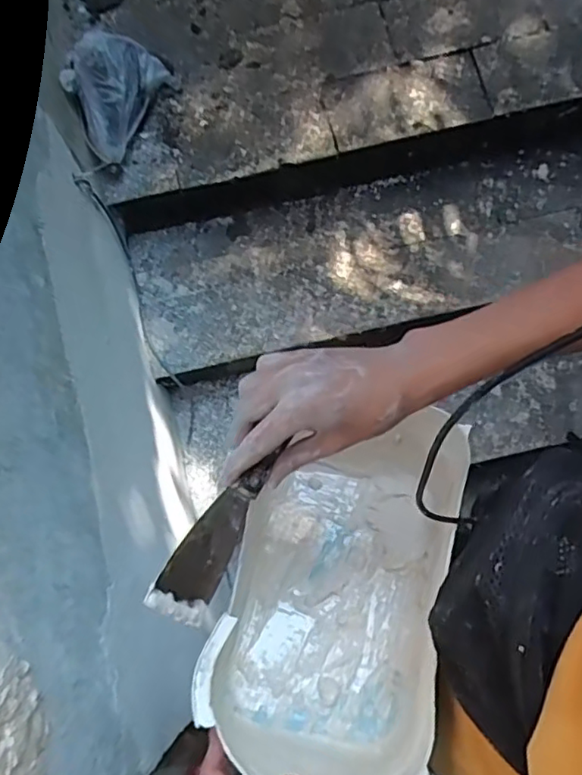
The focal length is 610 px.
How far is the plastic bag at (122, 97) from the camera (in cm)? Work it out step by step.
Opposite edges: (156, 56), (96, 155)
True span: about 21.1 cm
Span in the image = sqrt((156 - 96)^2 + (155 - 56)^2) = 116 px
Depth = focal length * true span / span in the image = 610 * 21.1 / 116 = 111.0 cm
